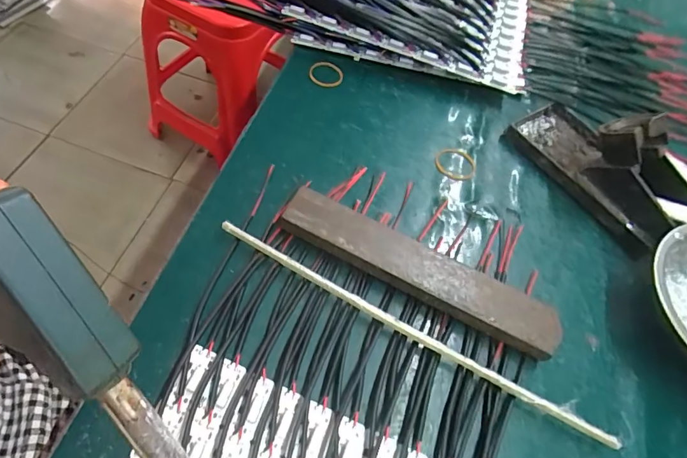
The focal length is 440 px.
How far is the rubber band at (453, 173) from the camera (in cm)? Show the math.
Edge pixels: (434, 164), (476, 164)
Real size ≈ 3.7 cm
Apparent size = 476 - 434 = 42 px
Distance = focal length * real size / apparent size = 440 * 3.7 / 42 = 38.8 cm
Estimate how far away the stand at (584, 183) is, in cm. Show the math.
Edge pixels: (539, 109), (670, 229)
Real size ≈ 14.9 cm
Apparent size = sqrt((670 - 539)^2 + (229 - 109)^2) = 178 px
Distance = focal length * real size / apparent size = 440 * 14.9 / 178 = 36.8 cm
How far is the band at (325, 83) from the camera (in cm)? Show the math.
Edge pixels: (307, 74), (343, 74)
Real size ≈ 3.6 cm
Apparent size = 343 - 307 = 36 px
Distance = focal length * real size / apparent size = 440 * 3.6 / 36 = 44.0 cm
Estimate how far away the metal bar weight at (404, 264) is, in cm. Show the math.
Edge pixels: (285, 204), (561, 342)
Real size ≈ 22.2 cm
Apparent size = sqrt((561 - 285)^2 + (342 - 204)^2) = 309 px
Distance = focal length * real size / apparent size = 440 * 22.2 / 309 = 31.6 cm
